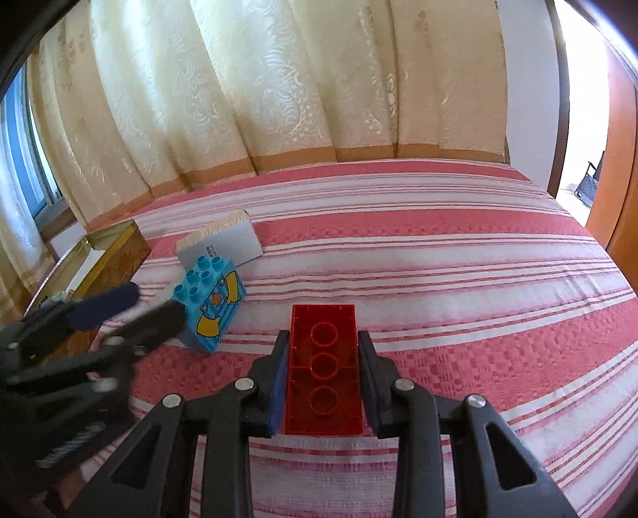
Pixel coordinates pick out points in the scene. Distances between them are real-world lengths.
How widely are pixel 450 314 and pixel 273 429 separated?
0.460ft

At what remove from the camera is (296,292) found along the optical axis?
19.0 cm

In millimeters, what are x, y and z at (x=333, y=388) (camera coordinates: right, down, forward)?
(4, 45, 89)

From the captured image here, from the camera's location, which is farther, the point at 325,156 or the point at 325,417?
the point at 325,156

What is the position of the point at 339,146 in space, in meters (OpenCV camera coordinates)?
(0.030, -0.227, 0.389)

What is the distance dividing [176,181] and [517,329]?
1.865 ft

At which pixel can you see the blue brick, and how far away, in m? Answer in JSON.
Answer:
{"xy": [211, 299], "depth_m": 0.157}

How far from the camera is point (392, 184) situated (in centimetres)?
31.3

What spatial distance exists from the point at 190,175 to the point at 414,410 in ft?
1.710

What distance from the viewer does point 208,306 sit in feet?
0.502

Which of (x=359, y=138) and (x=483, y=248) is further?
(x=359, y=138)

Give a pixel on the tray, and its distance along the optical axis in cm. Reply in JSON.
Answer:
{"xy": [120, 255], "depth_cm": 22.5}

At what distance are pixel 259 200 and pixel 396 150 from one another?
260 mm

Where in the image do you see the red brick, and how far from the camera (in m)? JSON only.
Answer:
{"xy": [324, 363], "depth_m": 0.099}

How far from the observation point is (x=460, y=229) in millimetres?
223

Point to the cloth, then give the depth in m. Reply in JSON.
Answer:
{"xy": [479, 279], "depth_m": 0.172}

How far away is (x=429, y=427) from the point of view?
5.4cm

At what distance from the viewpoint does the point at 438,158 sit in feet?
1.266

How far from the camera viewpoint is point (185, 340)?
0.151 metres

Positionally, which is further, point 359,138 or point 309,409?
point 359,138

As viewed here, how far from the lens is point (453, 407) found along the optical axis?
0.065 meters

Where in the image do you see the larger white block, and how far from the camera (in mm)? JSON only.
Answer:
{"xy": [223, 243], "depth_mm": 206}
